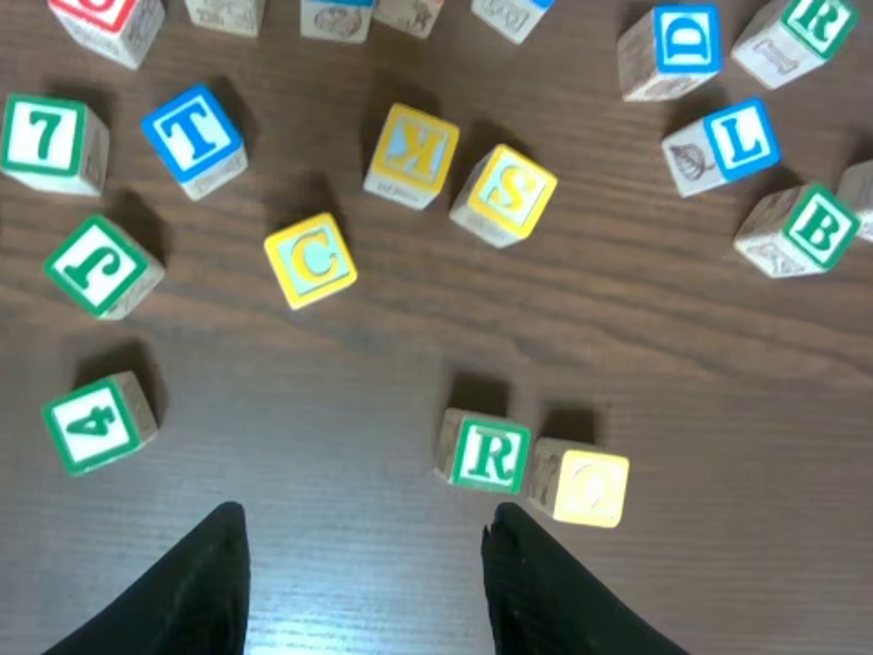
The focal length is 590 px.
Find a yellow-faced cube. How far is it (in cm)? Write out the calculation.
Pixel: (311, 262)
Edges: (295, 224), (326, 296)
Apparent size = √((326 − 295)² + (296 − 224)²) = 78 px
Physical size ≈ 3.1 cm
Depth = focal length × physical size / apparent size = 590 × 3.1 / 78 = 23.4 cm
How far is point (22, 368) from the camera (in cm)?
25.1
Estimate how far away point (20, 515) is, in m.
0.250
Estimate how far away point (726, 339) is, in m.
0.289
